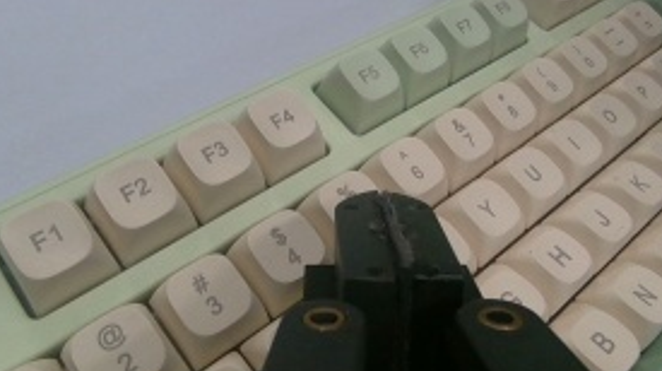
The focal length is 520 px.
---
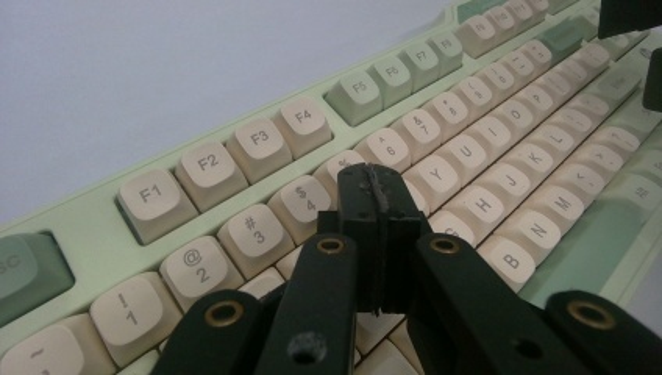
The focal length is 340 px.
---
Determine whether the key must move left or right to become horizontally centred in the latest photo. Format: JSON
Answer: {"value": "right"}
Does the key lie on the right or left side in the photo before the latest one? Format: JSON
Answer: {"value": "left"}
